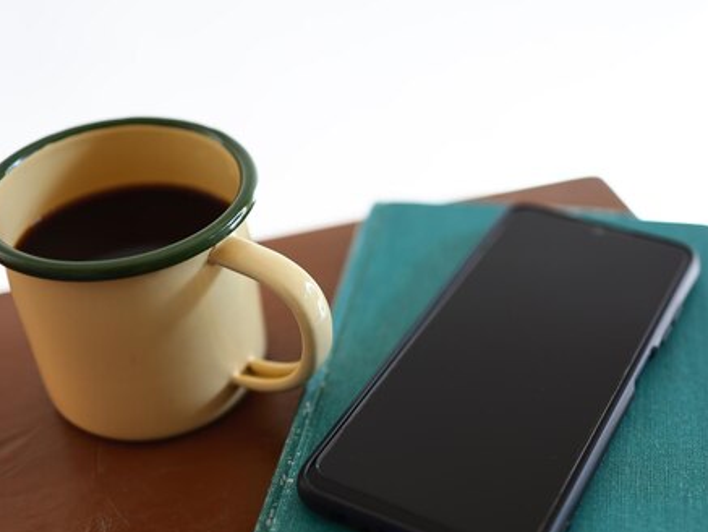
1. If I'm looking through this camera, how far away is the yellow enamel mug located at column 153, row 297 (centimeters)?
The camera is 43.3 centimeters from the yellow enamel mug located at column 153, row 297.
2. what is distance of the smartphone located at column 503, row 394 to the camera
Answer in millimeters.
It's 456 millimeters away.
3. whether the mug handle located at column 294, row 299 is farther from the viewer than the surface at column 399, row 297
no
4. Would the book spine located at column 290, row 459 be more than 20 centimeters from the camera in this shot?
yes
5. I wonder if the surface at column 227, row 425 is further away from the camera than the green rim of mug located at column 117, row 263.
yes
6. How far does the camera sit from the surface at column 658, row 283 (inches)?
About 19.8 inches.
